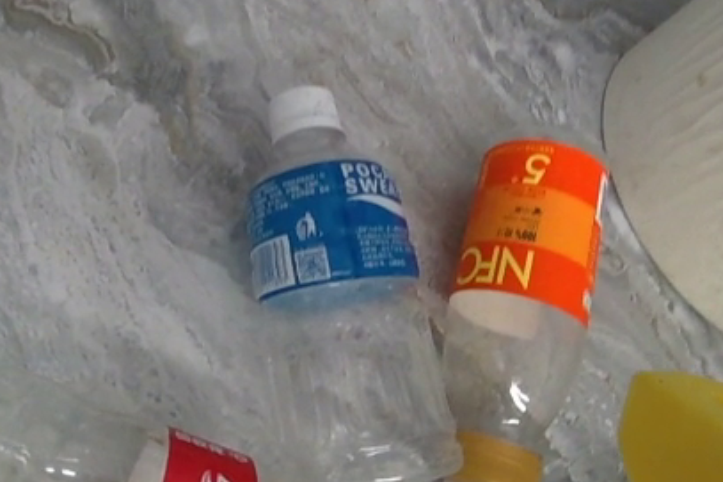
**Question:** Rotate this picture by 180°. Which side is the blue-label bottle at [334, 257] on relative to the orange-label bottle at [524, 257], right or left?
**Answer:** Right.

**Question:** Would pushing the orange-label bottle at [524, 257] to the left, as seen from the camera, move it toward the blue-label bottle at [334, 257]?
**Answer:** Yes.

